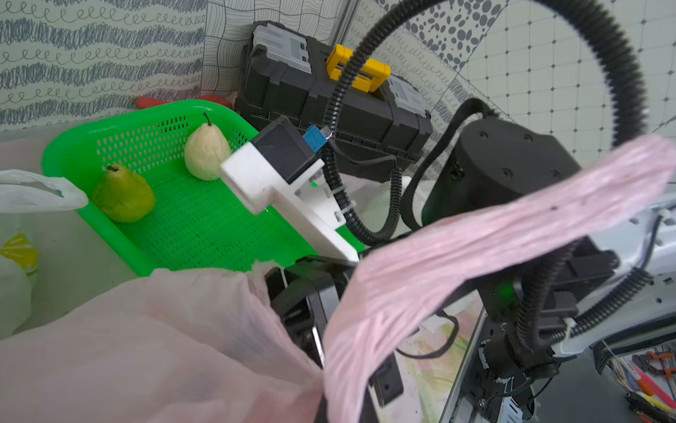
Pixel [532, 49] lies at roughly 56.9cm from the camera.
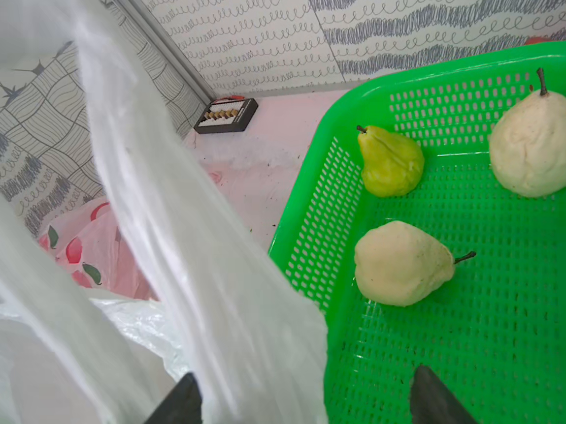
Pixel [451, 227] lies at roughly 32.4cm from the camera.
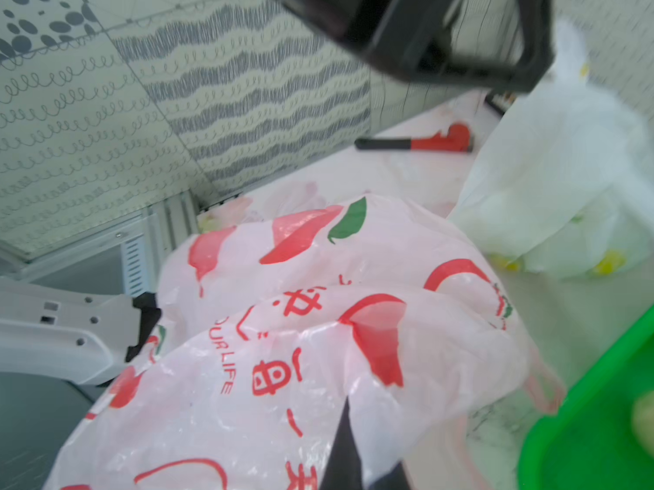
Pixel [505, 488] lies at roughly 30.2cm from the camera.
